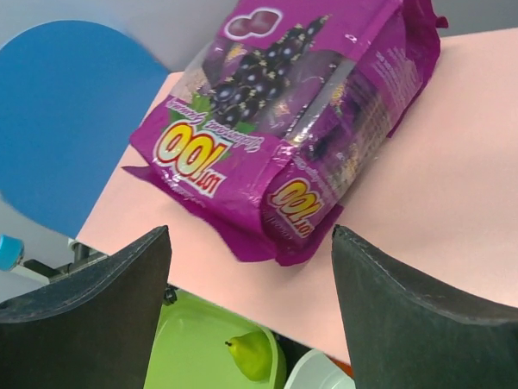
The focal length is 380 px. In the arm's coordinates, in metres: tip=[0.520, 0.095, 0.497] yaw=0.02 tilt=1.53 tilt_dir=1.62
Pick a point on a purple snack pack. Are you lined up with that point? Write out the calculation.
Purple snack pack: at (263, 134)
Where the gripper would land if lowered vertically: (315, 289)
Error right in the picture ≈ 0.010 m (measured parallel to the ground, though from here the point appears left of the landing spot)
Error up in the picture ≈ 0.055 m
Picture right, in the arm's axes = (cos(yaw), sin(yaw)) = (cos(0.02), sin(0.02)) = (1.000, 0.020)
Picture up, in the arm's axes = (-sin(yaw), cos(yaw)) = (-0.020, 1.000)
Move = error right × picture right + error up × picture up = 0.010 × (1.000, 0.020) + 0.055 × (-0.020, 1.000) = (0.009, 0.055) m
Target = tip + move = (0.520, 0.095) + (0.009, 0.055) = (0.529, 0.150) m
Distance to move = √(0.009² + 0.055²) = 0.056 m
Lined up (within 0.02 m)? 0.056 ≥ 0.02, so no
